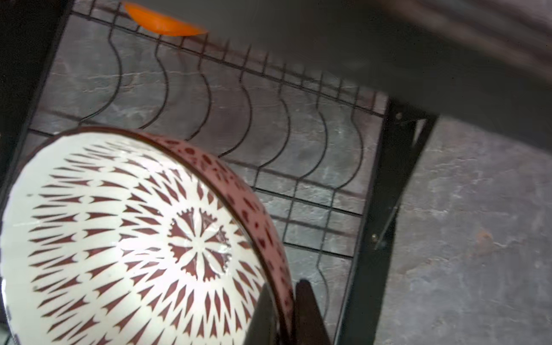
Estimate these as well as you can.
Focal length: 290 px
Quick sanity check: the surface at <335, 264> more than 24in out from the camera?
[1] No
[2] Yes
1
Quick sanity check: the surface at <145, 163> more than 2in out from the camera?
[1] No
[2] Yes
2
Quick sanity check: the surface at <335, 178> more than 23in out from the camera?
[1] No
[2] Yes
1
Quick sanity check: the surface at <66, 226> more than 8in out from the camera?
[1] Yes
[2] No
2
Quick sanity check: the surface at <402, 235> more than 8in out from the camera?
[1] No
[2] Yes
2
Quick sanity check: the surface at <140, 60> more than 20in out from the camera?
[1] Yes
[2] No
2
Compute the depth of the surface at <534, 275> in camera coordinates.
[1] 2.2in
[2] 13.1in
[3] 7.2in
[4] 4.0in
2
